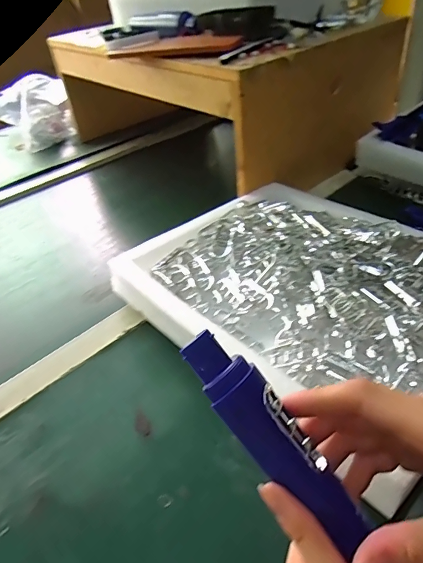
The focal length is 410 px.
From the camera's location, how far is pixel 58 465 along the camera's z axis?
338 millimetres

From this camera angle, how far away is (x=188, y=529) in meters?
0.294

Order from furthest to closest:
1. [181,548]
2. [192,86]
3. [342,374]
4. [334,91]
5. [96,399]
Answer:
[334,91]
[192,86]
[96,399]
[342,374]
[181,548]

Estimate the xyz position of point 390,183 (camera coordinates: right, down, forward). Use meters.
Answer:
(0.279, -0.153, 0.647)

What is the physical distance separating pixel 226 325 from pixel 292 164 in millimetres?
368

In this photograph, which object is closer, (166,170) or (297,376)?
(297,376)

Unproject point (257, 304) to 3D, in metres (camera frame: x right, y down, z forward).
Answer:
(0.045, 0.023, 0.412)

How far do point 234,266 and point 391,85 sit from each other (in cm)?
54.0

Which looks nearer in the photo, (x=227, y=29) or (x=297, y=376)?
(x=297, y=376)

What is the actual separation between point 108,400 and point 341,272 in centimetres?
25.7

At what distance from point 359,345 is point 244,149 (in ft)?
1.049

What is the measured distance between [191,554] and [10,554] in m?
0.125

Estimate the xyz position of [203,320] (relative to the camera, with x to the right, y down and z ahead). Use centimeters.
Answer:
(-0.7, 3.6, 38.0)

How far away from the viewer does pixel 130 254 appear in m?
0.485

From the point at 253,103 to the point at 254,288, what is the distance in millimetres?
275

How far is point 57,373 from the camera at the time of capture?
1.365ft

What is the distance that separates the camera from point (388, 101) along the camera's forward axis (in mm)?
764

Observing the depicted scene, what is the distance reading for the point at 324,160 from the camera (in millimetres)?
707

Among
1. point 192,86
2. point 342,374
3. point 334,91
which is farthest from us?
point 334,91

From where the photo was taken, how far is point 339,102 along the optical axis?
65.4cm

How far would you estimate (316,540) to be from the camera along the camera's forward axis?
0.182m

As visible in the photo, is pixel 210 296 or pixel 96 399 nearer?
pixel 96 399

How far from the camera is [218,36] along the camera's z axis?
0.598 m
